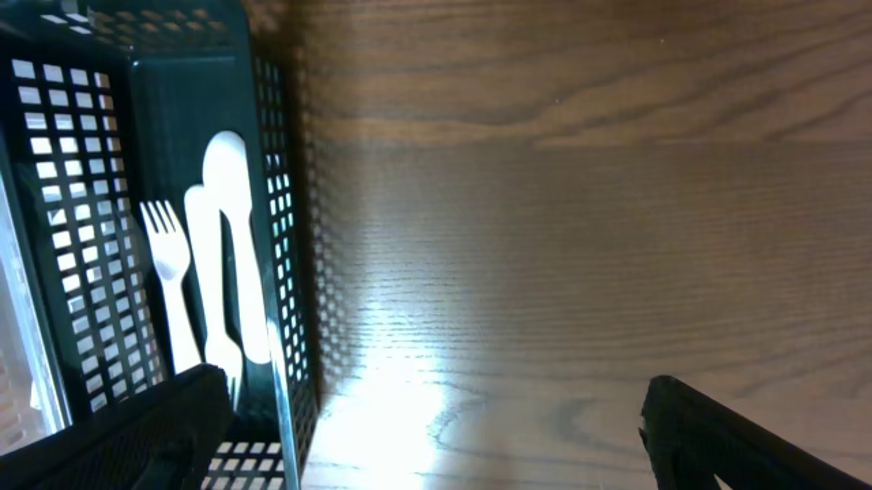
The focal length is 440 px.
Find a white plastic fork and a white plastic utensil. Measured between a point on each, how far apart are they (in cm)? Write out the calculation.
White plastic fork: at (168, 242), depth: about 29.2 cm
White plastic utensil: at (225, 162), depth: about 27.9 cm
Difference in the image plane: about 6.8 cm
Depth difference = 29.2 - 27.9 = 1.3 cm
Total distance = sqrt(difference in the image plane^2 + depth difference^2) = sqrt(6.8^2 + 1.3^2) = 6.9 cm
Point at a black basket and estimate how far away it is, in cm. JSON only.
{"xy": [134, 75], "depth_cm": 27.3}
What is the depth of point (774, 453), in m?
0.06
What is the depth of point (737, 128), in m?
0.27
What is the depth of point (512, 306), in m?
0.31
